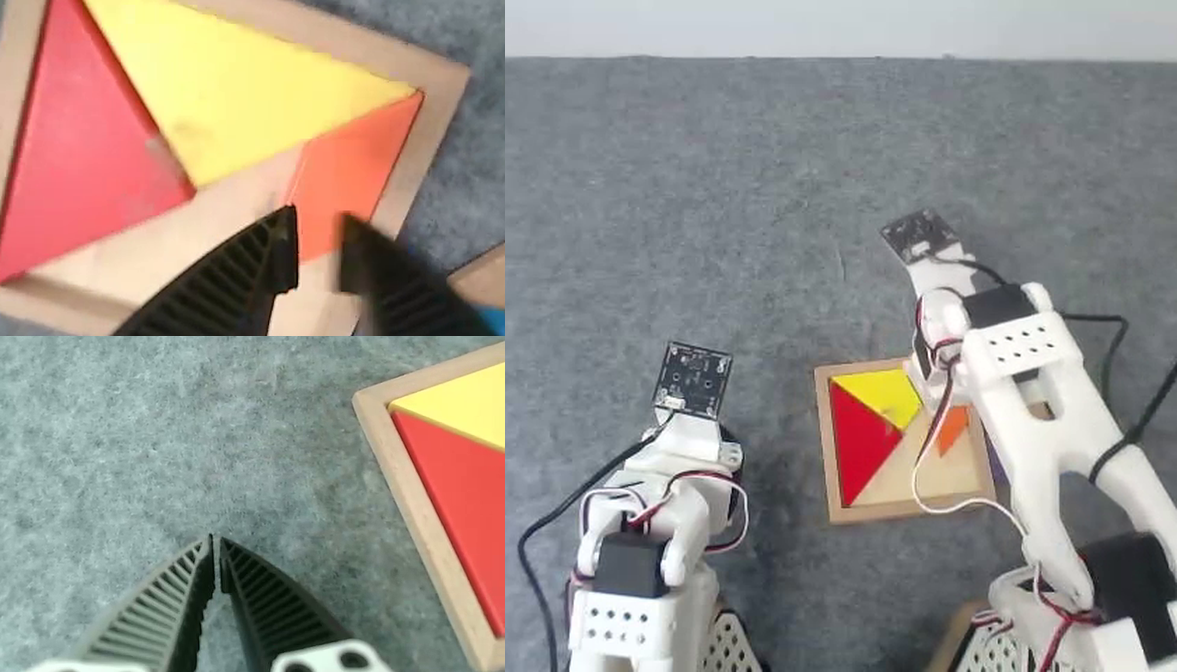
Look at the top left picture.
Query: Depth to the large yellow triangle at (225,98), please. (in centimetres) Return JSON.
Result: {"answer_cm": 15.1}
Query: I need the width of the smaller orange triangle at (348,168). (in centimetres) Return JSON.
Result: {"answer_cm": 2.6}
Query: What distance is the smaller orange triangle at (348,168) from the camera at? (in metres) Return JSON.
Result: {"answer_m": 0.158}
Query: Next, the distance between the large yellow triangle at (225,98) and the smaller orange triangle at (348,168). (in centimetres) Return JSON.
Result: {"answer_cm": 4.1}
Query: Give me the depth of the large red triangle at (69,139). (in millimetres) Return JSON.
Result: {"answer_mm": 154}
